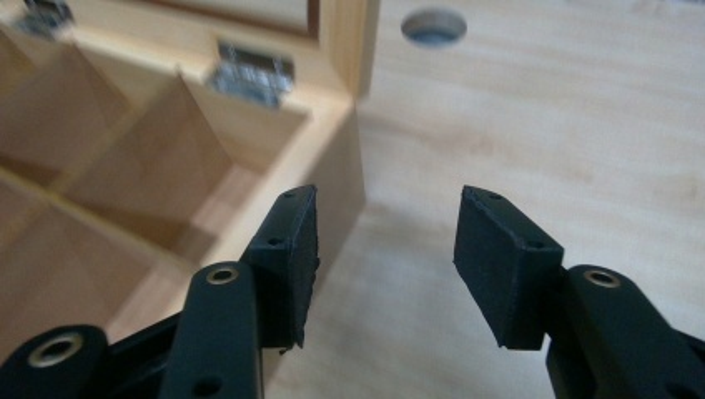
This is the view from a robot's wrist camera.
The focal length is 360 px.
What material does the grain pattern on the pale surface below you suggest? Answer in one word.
Wood
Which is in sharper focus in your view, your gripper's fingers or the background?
The gripper's fingers
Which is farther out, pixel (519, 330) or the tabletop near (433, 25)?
The tabletop near (433, 25)
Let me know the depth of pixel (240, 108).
0.15 m
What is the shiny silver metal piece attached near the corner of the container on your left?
A metal hinge
